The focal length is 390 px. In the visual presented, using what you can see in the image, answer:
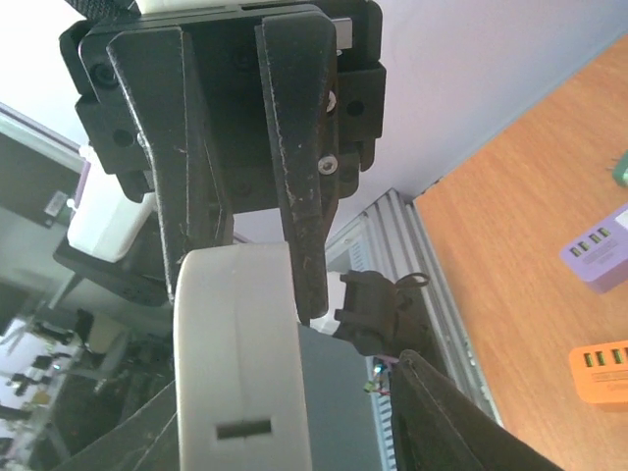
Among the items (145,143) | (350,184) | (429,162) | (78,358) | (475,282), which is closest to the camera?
(145,143)

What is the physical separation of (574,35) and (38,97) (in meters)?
0.829

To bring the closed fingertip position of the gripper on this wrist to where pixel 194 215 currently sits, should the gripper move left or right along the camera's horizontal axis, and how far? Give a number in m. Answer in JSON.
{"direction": "left", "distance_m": 0.024}

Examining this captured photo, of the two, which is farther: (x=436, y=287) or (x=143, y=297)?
(x=436, y=287)

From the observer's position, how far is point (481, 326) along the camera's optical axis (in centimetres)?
47.2

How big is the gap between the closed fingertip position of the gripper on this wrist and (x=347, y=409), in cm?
53.3

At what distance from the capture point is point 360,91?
0.446ft

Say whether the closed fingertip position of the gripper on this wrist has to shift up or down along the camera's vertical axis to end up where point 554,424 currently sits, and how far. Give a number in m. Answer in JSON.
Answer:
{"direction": "down", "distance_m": 0.150}

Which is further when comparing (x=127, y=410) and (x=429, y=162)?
(x=127, y=410)

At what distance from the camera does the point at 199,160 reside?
0.285 ft

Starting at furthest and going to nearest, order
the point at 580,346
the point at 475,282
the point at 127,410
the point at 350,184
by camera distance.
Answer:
the point at 127,410, the point at 475,282, the point at 580,346, the point at 350,184

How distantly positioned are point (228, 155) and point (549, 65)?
2.078ft

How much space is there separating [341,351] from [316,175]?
1.965ft

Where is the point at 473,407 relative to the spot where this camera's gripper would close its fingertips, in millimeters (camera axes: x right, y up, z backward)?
(26, 5, 32)

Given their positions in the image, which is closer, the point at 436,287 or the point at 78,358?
the point at 436,287

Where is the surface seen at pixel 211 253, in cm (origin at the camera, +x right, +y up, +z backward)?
(-1.6, -0.3, -6.0)

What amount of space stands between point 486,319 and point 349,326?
0.175 metres

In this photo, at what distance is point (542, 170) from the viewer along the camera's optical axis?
20.02 inches

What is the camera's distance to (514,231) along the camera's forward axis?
49.7cm

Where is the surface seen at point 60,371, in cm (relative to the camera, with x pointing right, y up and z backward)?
(-194.6, -107.5, -295.8)

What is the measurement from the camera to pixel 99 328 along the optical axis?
2.956 m

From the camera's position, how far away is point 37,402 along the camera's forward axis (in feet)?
9.443

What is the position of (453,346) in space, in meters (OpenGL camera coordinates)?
(0.184, -0.147, -0.495)

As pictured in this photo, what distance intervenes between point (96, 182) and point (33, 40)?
0.413 metres

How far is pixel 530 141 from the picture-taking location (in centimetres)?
54.5

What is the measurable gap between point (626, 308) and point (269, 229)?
0.573 m

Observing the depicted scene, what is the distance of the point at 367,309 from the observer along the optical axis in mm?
443
